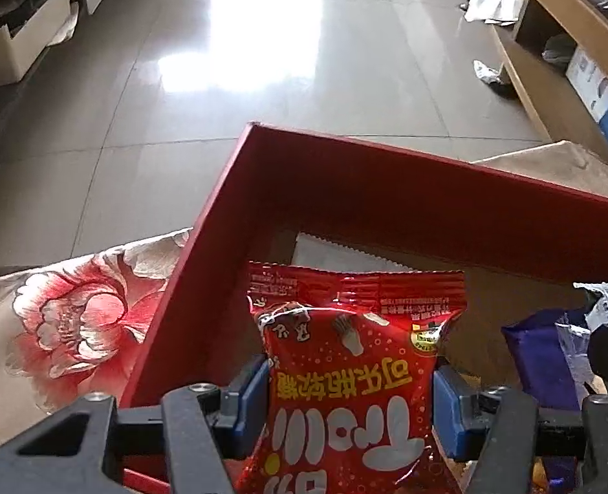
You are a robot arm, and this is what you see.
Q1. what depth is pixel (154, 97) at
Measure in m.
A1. Pixel (154, 97) has a depth from the camera of 0.839m.

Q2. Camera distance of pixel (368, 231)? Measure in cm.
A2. The camera is separated from pixel (368, 231) by 27.4cm.

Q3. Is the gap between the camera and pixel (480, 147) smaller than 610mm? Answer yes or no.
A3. No.

